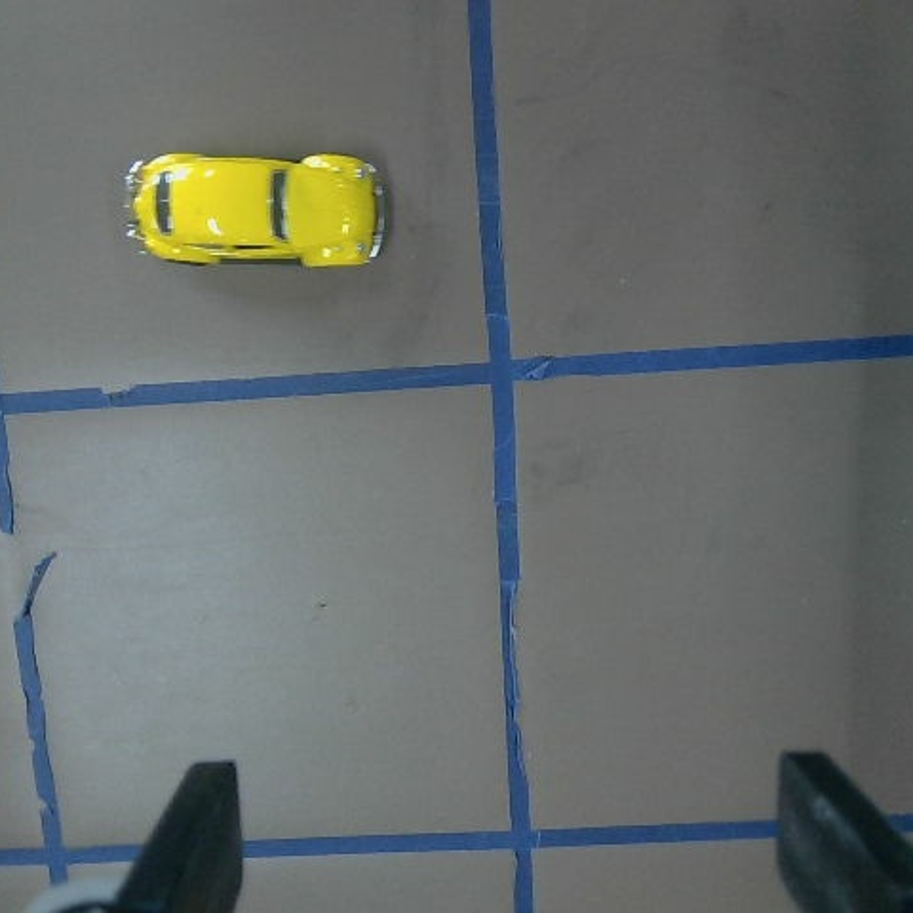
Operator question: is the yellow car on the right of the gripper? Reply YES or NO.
NO

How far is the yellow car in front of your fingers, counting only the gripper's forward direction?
23.5 cm

